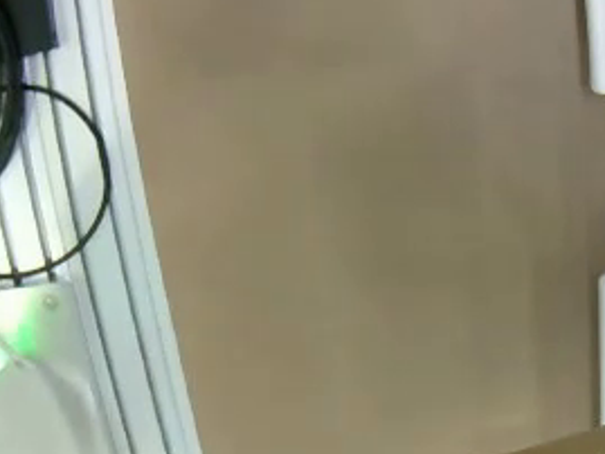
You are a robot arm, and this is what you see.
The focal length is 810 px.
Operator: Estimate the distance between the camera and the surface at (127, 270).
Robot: 61.6 centimetres.
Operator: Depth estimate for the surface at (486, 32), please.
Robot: 41.8 centimetres.
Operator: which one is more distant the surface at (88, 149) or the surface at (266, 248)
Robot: The surface at (88, 149).
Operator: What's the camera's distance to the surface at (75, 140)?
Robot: 59.3 centimetres.
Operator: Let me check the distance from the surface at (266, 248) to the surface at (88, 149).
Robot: 21.1 centimetres.
